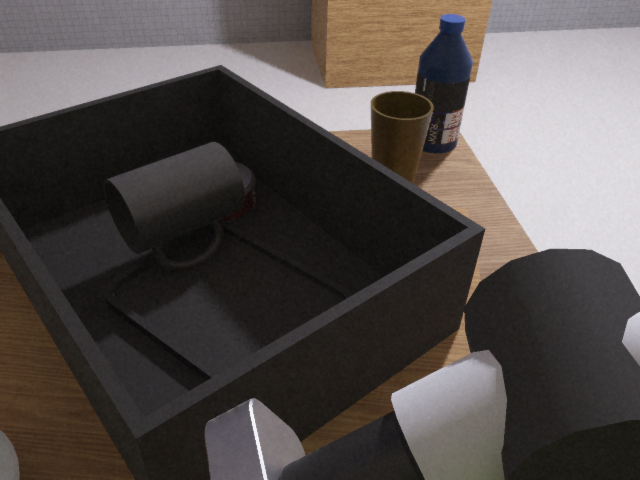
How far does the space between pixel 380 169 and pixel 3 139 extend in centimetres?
37.2

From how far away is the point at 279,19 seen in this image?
2.912m

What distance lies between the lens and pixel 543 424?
0.644 feet

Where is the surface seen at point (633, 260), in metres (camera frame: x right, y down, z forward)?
(0.933, 0.061, 1.720)

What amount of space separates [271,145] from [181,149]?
12.7 centimetres

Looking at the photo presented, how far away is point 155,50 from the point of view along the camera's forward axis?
112.68 inches

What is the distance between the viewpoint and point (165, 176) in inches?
20.99

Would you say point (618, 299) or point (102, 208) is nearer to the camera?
point (618, 299)

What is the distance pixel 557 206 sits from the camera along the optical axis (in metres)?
1.922

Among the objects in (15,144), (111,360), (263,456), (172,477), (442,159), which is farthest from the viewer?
(442,159)

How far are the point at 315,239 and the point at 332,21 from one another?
197.0 centimetres

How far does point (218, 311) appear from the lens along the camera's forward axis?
0.542 metres

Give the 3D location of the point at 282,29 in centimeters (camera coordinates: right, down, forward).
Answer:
(-19.1, -107.4, 294.7)

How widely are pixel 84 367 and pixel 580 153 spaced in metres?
2.174

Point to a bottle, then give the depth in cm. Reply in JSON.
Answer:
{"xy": [445, 83], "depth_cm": 71.7}

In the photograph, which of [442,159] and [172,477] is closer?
[172,477]

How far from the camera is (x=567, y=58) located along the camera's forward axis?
2.894m

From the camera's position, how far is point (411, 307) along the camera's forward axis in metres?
0.450
